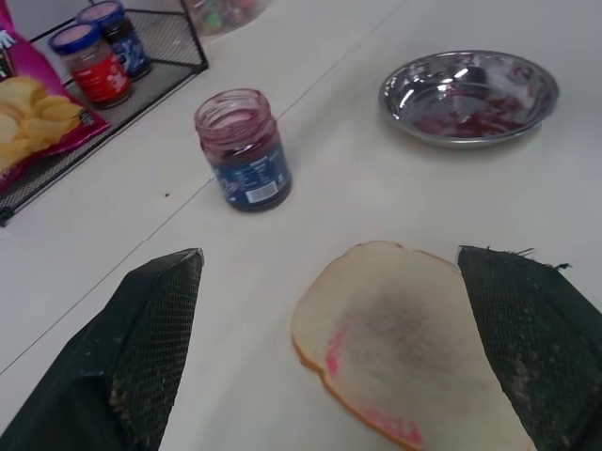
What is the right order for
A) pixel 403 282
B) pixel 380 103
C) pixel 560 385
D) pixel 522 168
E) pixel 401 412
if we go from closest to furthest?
pixel 560 385, pixel 401 412, pixel 403 282, pixel 522 168, pixel 380 103

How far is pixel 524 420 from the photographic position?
2.86 inches

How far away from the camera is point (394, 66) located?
0.404 metres

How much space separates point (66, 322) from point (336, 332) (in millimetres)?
196

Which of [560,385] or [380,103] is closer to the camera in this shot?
[560,385]

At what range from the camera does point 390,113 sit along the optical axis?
0.317m

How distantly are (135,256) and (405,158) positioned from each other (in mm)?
232

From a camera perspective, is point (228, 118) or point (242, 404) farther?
point (228, 118)

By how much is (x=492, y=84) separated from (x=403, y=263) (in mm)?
206

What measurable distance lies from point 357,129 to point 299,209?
0.352 ft

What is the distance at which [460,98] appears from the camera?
329 mm

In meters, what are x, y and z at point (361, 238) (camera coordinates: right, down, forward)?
(0.045, 0.006, 0.263)

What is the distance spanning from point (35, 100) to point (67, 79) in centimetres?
14.9

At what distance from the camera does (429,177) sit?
0.289 metres

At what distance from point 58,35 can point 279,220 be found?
36.7cm

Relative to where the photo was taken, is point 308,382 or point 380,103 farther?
point 380,103

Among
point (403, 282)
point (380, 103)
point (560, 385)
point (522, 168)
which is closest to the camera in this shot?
point (560, 385)

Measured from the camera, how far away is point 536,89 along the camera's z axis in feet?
0.967

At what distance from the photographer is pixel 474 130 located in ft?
0.976

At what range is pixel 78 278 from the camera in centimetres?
28.9

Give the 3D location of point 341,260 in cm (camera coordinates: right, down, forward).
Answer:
(2.8, 2.0, 23.9)

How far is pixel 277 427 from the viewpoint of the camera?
0.195 metres

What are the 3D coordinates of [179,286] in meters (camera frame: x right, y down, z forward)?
(-0.027, 0.013, 0.085)
